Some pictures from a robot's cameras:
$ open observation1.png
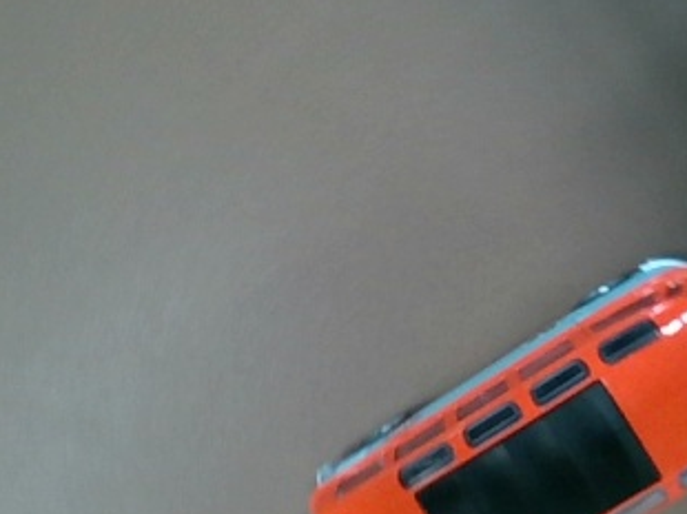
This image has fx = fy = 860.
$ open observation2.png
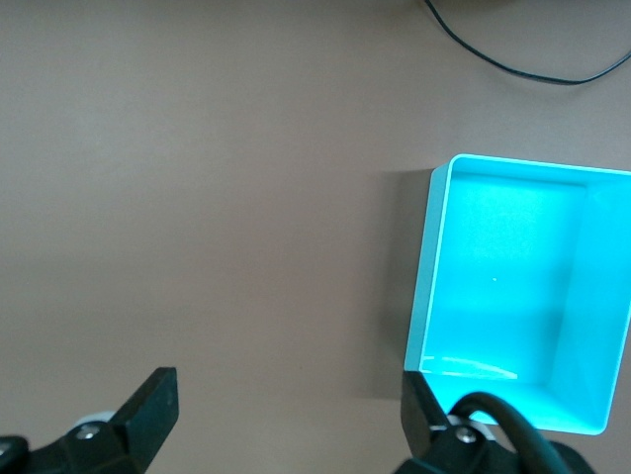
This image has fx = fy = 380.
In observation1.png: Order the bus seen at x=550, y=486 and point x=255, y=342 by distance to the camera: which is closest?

the bus seen at x=550, y=486

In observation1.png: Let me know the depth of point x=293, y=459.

around 25.2 centimetres

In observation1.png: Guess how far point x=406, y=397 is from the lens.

around 24.7 centimetres

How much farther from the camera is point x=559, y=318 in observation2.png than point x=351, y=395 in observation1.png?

30.1 centimetres

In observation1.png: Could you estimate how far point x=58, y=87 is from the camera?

around 26.1 centimetres

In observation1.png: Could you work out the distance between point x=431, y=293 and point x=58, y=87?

around 12.1 centimetres

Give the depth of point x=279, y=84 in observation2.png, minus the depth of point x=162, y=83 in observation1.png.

25.8 centimetres

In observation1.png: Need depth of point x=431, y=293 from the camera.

around 24.6 centimetres

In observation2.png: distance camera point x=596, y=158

around 52.4 centimetres

